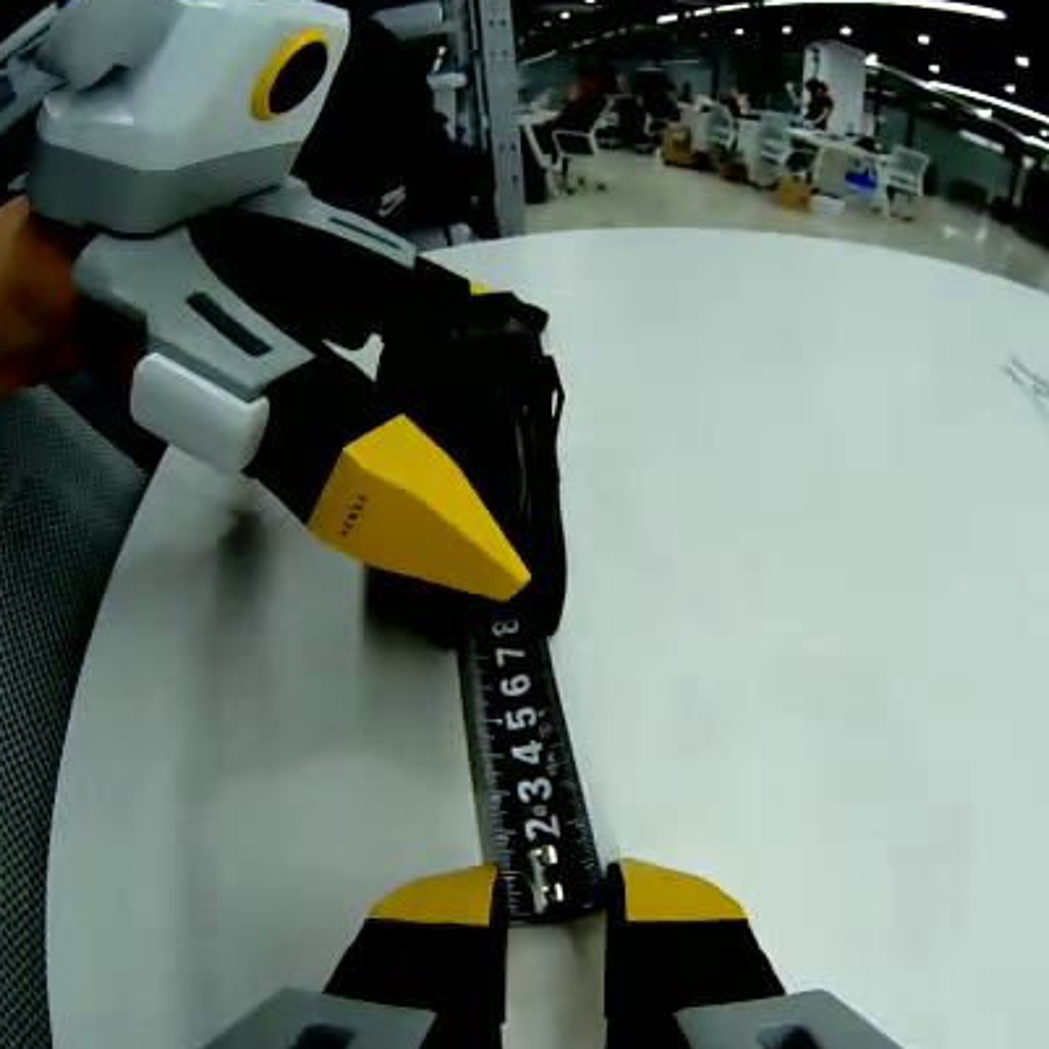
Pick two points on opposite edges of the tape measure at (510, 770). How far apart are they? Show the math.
Actual size: about 2.3 cm
Endpoints: (474, 780), (570, 756)
Size in the image = sqrt((570 - 474)^2 + (780 - 756)^2) = 99 px
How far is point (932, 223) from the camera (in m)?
2.928
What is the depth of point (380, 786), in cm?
14.2
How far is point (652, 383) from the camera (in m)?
0.255
